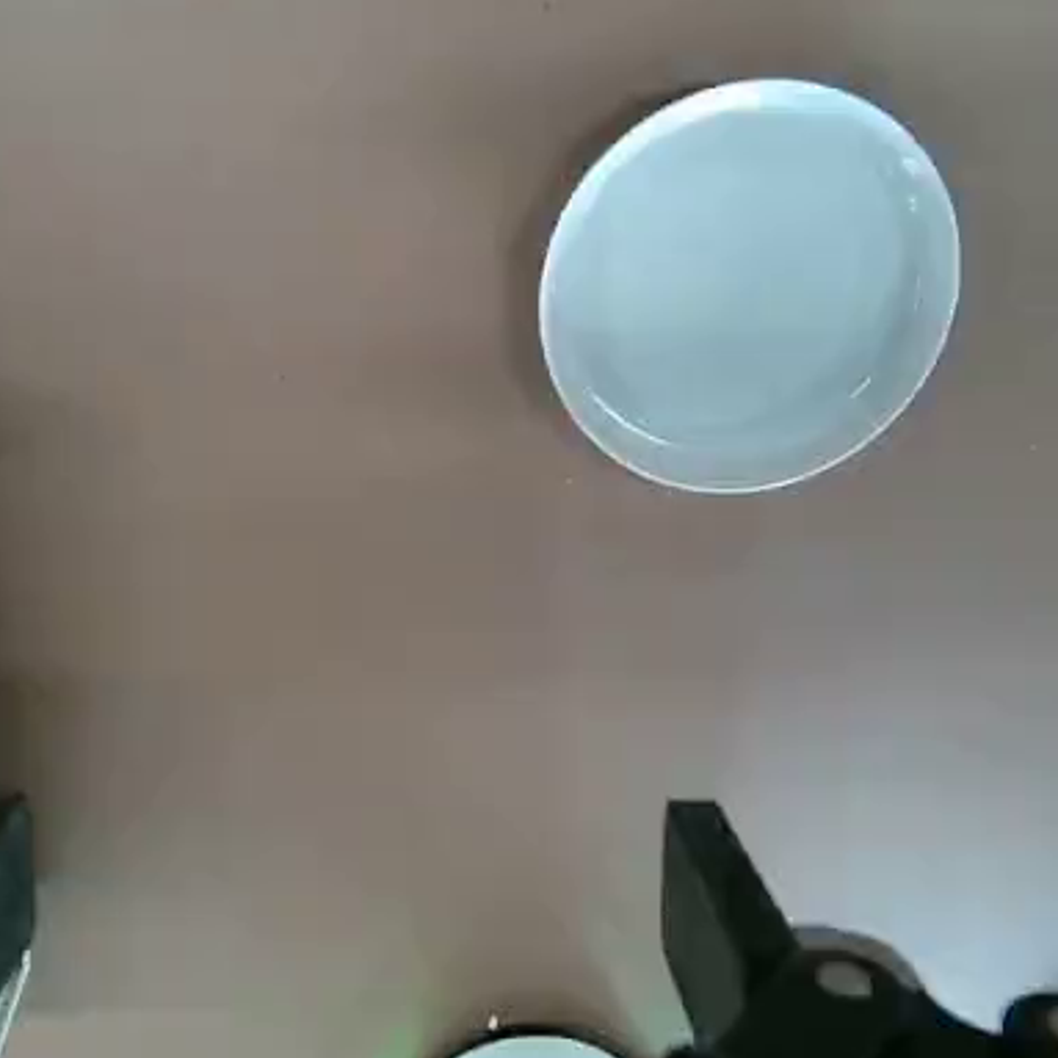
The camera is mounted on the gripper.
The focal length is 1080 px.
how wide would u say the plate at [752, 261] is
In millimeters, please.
Side to side, the width of the plate at [752, 261] is about 183 millimeters.
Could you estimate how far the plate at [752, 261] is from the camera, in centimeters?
The distance from the camera to the plate at [752, 261] is 47.9 centimeters.
